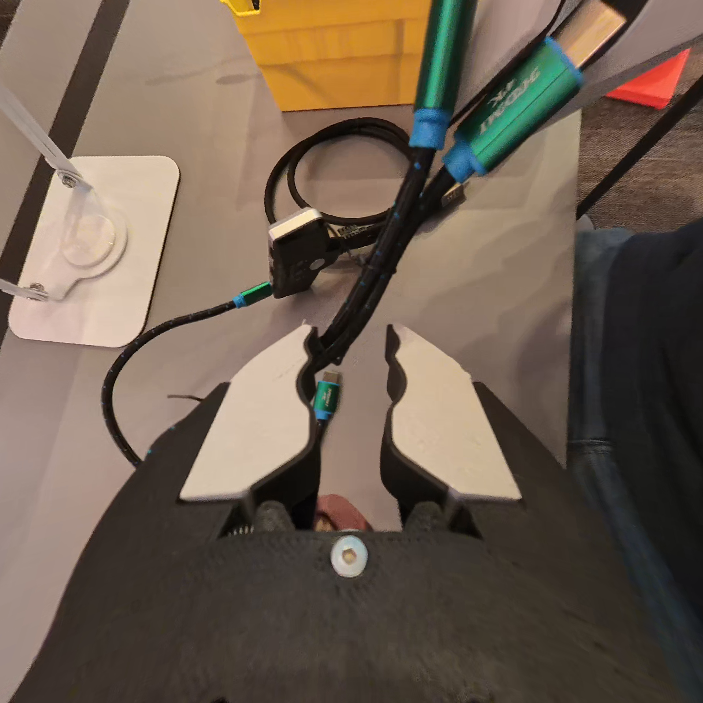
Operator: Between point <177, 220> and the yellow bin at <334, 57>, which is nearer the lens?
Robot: the yellow bin at <334, 57>
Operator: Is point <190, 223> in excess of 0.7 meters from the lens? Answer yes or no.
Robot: no
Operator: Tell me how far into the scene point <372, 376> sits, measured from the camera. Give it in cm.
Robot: 26.8 centimeters
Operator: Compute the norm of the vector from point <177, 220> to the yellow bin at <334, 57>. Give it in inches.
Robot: 8.9 inches
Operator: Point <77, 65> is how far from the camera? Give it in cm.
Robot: 39.4 centimeters
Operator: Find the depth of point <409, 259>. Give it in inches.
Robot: 11.2 inches
